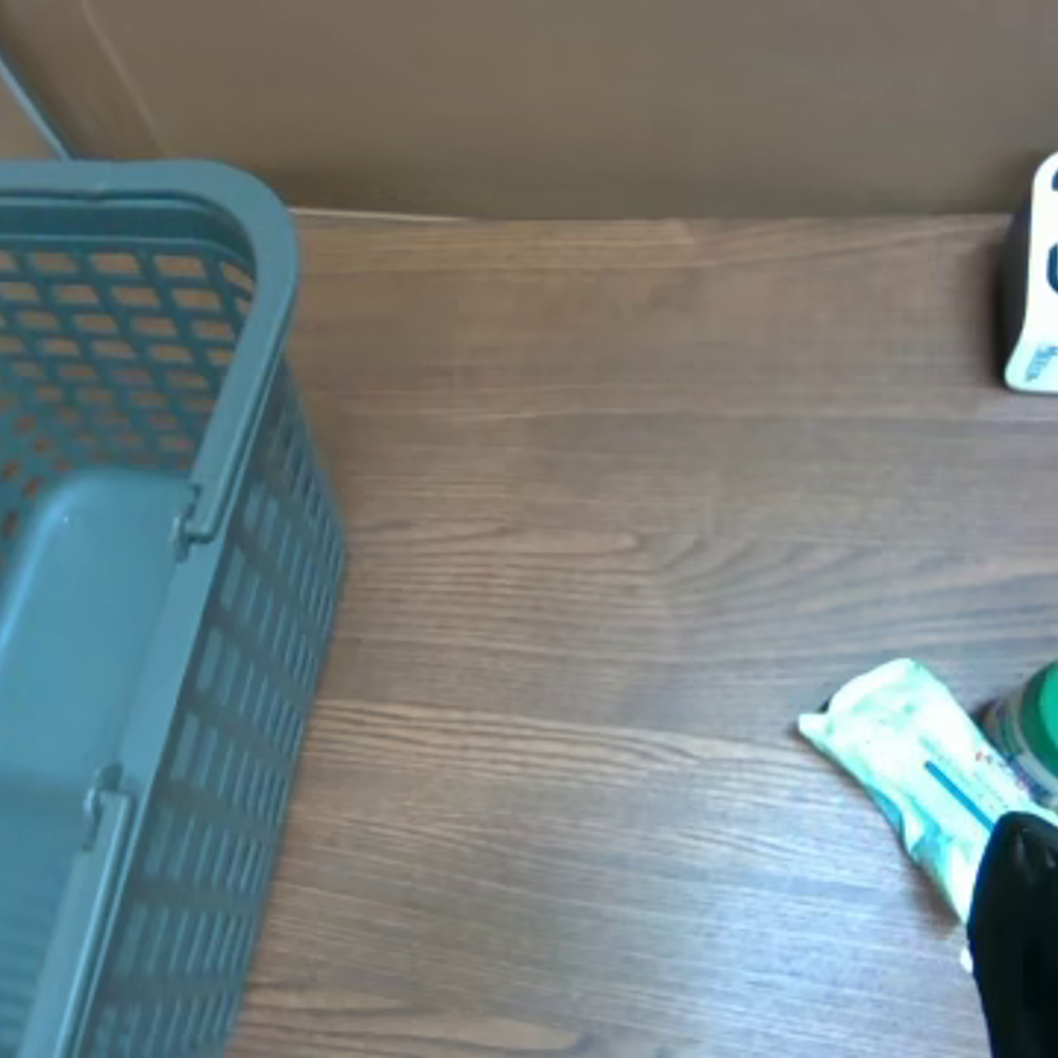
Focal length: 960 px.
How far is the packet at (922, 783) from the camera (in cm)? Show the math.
Real span ≈ 6.5 cm
Endpoints: (885, 816), (981, 734)
Span in pixels = √((981 - 885)² + (816 - 734)²) = 126 px
Distance from the camera = focal length · real span / span in pixels = 960 · 6.5 / 126 = 49.5 cm
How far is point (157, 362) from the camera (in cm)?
52.7
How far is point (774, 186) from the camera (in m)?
0.67
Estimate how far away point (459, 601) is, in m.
0.61
